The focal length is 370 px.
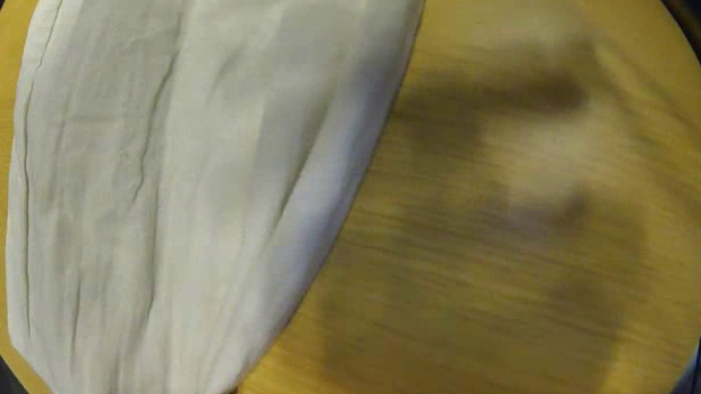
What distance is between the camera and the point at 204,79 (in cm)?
12.2

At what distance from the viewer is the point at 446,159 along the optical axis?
3.80 inches

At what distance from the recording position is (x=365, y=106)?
103mm

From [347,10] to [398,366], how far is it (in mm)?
121

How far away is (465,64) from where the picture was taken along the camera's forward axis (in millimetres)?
94

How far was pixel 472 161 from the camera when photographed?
0.094 meters

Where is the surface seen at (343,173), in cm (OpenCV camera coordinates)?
(-0.2, -0.7, 10.5)

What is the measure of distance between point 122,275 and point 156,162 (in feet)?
0.208

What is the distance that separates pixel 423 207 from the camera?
99 mm

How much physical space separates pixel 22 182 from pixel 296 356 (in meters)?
0.232

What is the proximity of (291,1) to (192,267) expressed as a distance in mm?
115

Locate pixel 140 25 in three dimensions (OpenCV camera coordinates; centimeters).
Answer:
(-9.0, -10.0, 13.8)

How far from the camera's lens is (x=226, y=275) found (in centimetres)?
11.7

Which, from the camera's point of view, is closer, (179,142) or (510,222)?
(510,222)

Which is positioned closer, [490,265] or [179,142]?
[490,265]

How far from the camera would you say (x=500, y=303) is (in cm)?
9.0

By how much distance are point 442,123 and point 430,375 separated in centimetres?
7.9

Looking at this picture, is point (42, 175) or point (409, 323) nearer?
point (409, 323)

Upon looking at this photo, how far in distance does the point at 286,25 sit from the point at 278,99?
30 mm

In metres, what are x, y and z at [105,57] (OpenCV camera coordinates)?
(-0.116, -0.089, 0.145)

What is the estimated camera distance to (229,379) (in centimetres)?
11.1
